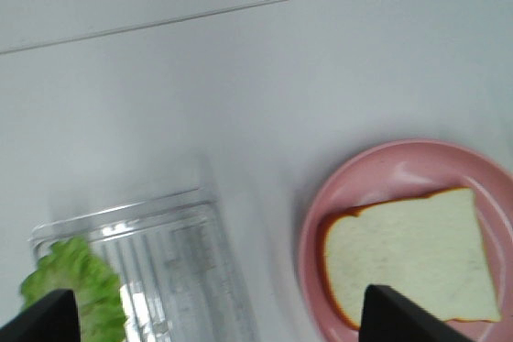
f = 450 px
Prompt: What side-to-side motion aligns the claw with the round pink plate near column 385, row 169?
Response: Right 5.6 in.

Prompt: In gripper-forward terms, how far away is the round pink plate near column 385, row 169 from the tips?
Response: Roughly 10.2 in.

